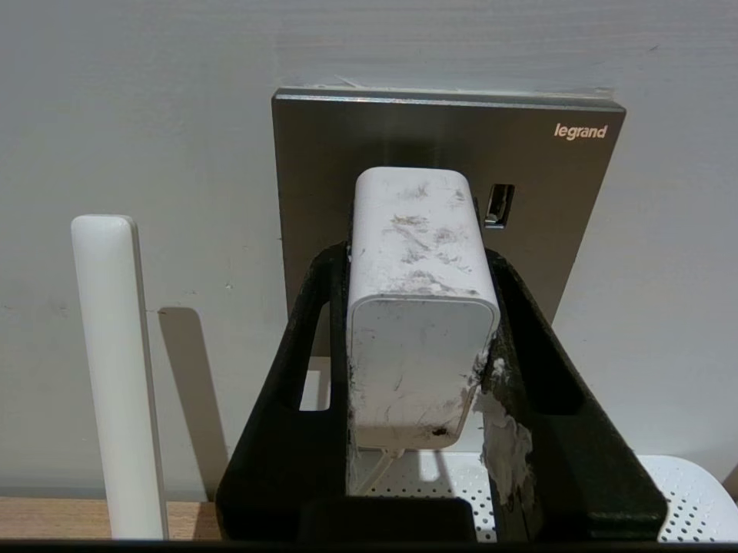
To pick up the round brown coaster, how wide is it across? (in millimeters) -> can't see any round brown coaster
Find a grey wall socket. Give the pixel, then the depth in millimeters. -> column 564, row 199, 139mm
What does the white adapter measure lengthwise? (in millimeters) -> 69
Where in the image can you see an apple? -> can't see any apple
